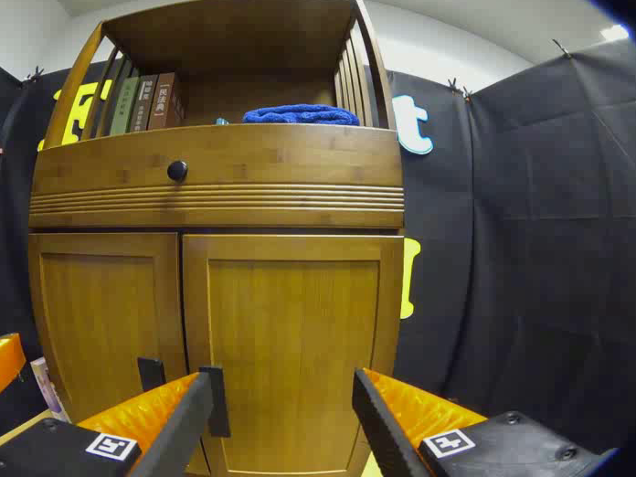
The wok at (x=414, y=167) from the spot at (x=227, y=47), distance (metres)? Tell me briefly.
This image doesn't seem to have a wok in it.
